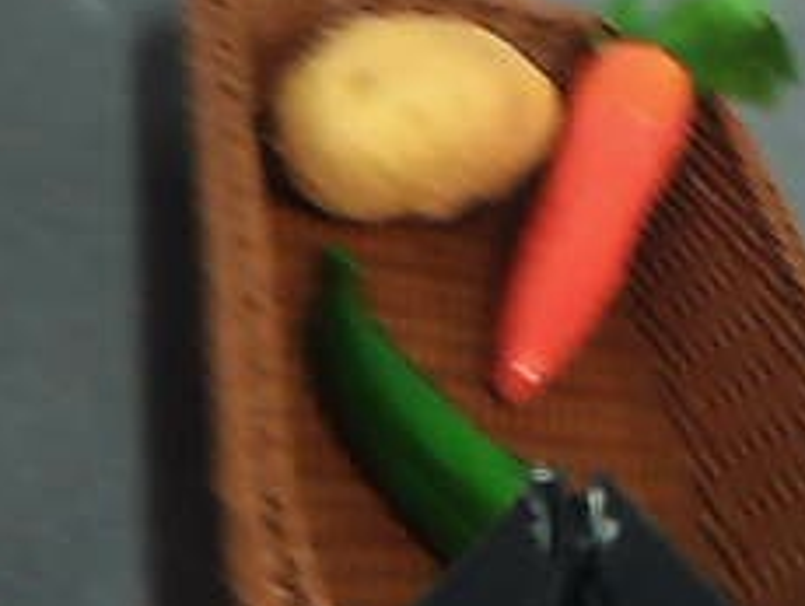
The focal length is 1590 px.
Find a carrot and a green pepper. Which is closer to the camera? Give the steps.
Carrot: at (589, 211), depth ≈ 48.0 cm
Green pepper: at (411, 411), depth ≈ 40.3 cm
Comparison: 40.3 < 48.0
Closer to the camera: green pepper
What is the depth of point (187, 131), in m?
0.505
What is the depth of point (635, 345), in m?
0.506
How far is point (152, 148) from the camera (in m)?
0.490
